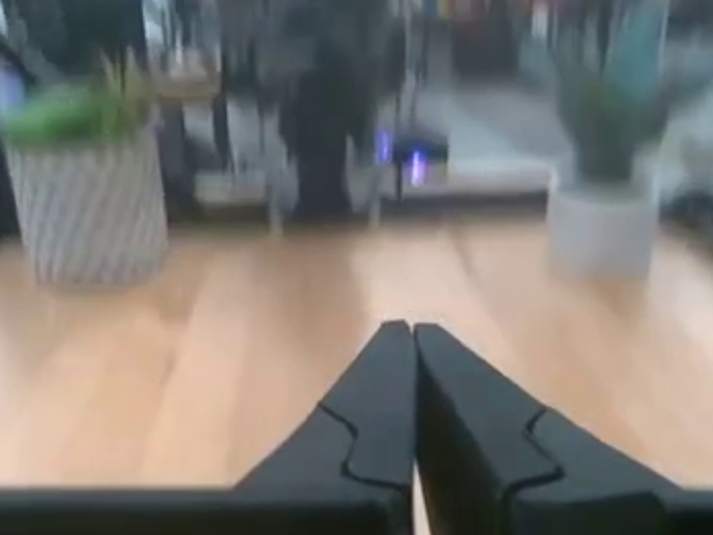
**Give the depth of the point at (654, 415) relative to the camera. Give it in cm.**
40.4

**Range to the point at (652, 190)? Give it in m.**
0.587

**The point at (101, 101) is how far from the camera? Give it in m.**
0.592

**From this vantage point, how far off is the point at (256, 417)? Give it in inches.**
16.1

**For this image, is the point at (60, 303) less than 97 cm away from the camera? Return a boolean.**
true

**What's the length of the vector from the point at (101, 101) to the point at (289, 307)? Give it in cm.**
25.6

